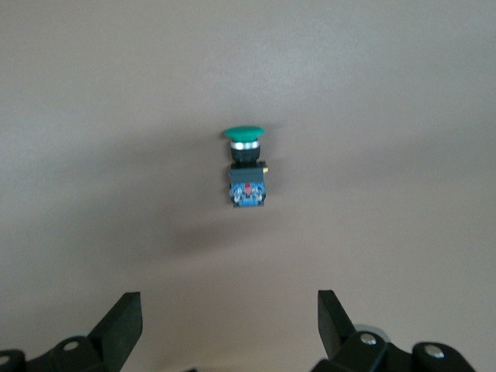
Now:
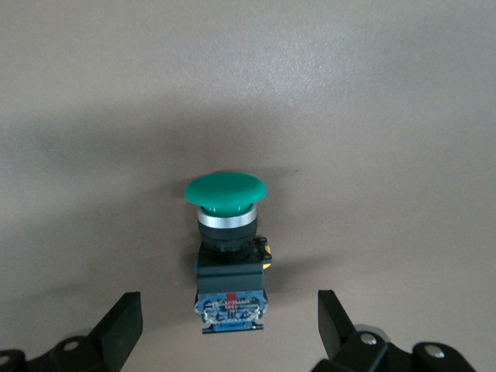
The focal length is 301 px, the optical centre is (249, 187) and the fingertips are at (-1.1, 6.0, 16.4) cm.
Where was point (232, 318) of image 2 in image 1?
[248, 198]
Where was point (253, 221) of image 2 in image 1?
[257, 147]
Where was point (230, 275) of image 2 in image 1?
[246, 174]
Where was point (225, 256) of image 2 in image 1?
[243, 164]
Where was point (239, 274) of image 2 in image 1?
[251, 173]
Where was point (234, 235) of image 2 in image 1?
[248, 152]
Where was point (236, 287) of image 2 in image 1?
[250, 180]
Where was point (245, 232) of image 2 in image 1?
[254, 152]
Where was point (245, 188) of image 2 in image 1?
[253, 129]
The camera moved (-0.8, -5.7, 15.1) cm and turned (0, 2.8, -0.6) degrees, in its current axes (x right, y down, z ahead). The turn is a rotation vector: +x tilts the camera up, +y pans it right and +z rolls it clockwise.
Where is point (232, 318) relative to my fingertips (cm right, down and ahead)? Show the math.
Same point in image 1: (248, 198)
Lens distortion: small
With the camera's turn undone = (248, 198) rotated by (0, -2.8, 0.6) degrees = (233, 198)
Shift in y = 198 - 318 = -120 px
Pixels from centre = 198 - 187 = 11 px
Depth = (focal length * move down - pixels from centre * move ahead) / shift = (301 * (-5.7) - 11 * 15.1) / (-120) = (-1715.7 - 166.1) / (-120) = -1881.8 / (-120) = 15.7 cm
Right of the camera = (x - centre x) * depth / focal length = (232 - 249) * 15.7 / 301 = -0.9 cm
Down from the camera = (y - centre y) * depth / focal length = (318 - 187) * 15.7 / 301 = 6.8 cm
From the fingertips = (right, down, depth) - fingertips = (-0.9, 6.8, 15.7) - (-1.1, 6.0, 16.4) = (0.2, 0.8, -0.7) cm
Is that point where the fingertips would close? yes
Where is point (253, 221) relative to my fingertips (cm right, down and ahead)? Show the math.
Same point in image 1: (257, 147)
Lens distortion: small
With the camera's turn undone = (257, 147) rotated by (0, -2.8, 0.6) degrees = (243, 147)
Shift in y = 147 - 221 = -74 px
Pixels from centre = 147 - 187 = -40 px
Depth = (focal length * move down - pixels from centre * move ahead) / shift = (301 * (-5.7) - (-40) * 15.1) / (-74) = (-1715.7 - (-604)) / (-74) = -1111.7 / (-74) = 15.0 cm
Right of the camera = (x - centre x) * depth / focal length = (253 - 249) * 15.0 / 301 = 0.2 cm
Down from the camera = (y - centre y) * depth / focal length = (221 - 187) * 15.0 / 301 = 1.7 cm
From the fingertips = (right, down, depth) - fingertips = (0.2, 1.7, 15.0) - (-1.1, 6.0, 16.4) = (1.3, -4.3, -1.4) cm
Is that point where the fingertips would close? no
